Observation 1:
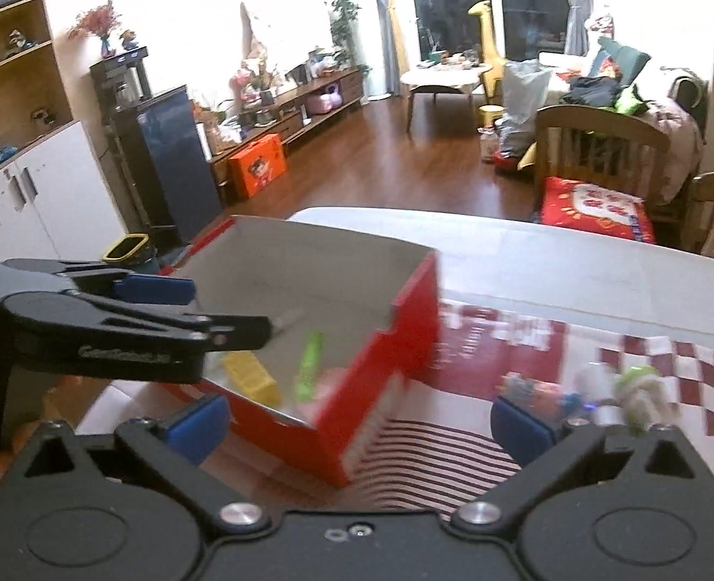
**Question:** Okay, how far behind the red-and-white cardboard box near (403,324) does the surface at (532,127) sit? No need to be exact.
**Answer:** 179 cm

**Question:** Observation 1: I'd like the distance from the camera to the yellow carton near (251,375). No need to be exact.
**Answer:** 38 cm

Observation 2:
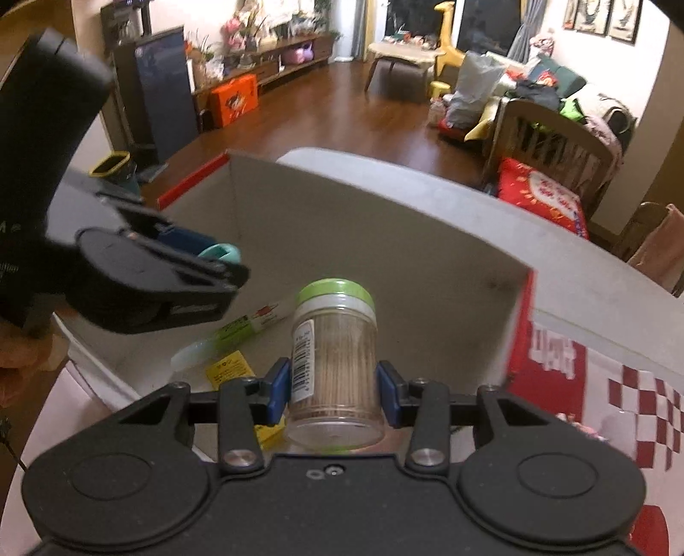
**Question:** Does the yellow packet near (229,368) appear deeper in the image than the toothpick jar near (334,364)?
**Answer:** Yes

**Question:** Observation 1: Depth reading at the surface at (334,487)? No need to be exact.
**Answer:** 31 cm

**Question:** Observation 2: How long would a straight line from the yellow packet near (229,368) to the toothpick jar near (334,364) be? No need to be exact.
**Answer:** 13 cm

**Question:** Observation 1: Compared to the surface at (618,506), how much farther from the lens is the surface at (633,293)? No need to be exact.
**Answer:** 37 cm

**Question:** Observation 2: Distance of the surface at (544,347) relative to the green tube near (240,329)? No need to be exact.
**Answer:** 30 cm

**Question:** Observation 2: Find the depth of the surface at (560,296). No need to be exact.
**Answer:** 31 cm

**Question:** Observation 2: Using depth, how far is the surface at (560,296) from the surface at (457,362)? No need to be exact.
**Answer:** 18 cm

